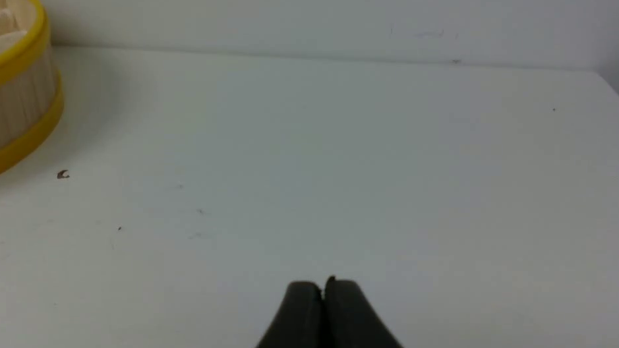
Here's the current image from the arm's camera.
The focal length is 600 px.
What's the camera depth reading for point (318,112)? Use cm. Round it.
49 centimeters
Say which is nearer to the lens: point (563,279) or point (200,16).
point (563,279)
Please tell me the depth of point (386,267) as seen from the camera. Use cm. Round it.
35 centimeters
